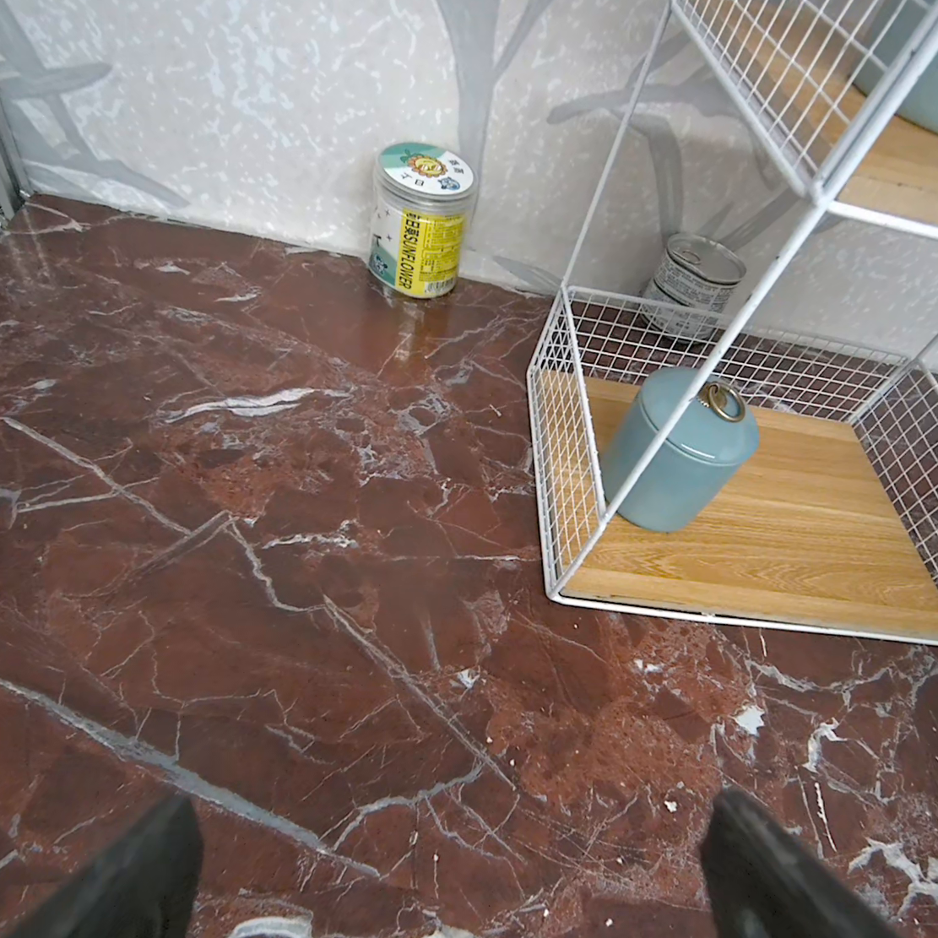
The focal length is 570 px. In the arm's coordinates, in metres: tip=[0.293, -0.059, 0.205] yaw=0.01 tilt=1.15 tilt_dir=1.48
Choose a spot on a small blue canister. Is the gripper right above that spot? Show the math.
Small blue canister: pixel (709, 446)
Going straight down, the gripper lands at: (353, 919)
Error right in the picture ≈ 0.175 m
Error up in the picture ≈ 0.205 m
Picture right, in the arm's axes = (cos(yaw), sin(yaw)) = (cos(0.01), sin(0.01)) = (1.000, 0.010)
Picture up, in the arm's axes = (-sin(yaw), cos(yaw)) = (-0.010, 1.000)
Move = error right · picture right + error up · picture up = 0.175 · (1.000, 0.010) + 0.205 · (-0.010, 1.000) = (0.173, 0.207) m
Goal = tip + move = (0.293, -0.059) + (0.173, 0.207) = (0.466, 0.148) m
Length of the move = √(0.173² + 0.207²) = 0.270 m
Lined up (within 0.02 m)? 0.270 ≥ 0.02, so no
